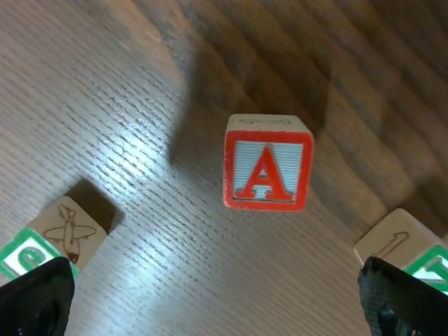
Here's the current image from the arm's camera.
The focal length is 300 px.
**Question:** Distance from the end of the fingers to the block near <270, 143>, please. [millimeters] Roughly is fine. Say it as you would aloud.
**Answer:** Forty-seven millimetres.

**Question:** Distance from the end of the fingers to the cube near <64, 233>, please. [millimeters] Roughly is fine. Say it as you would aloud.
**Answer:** Seventy-seven millimetres.

